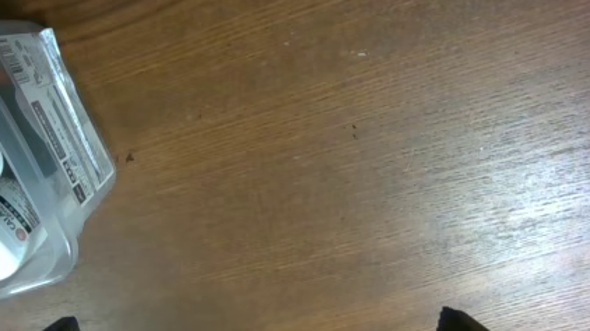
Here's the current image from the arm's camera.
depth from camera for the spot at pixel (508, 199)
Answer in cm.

About 29.8cm.

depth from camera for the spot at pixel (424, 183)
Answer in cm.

About 29.3cm.

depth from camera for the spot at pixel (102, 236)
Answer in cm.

About 30.2cm.

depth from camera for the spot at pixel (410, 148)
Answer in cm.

About 28.6cm.

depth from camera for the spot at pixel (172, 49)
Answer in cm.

About 26.2cm.

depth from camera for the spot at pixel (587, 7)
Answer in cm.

About 26.2cm.

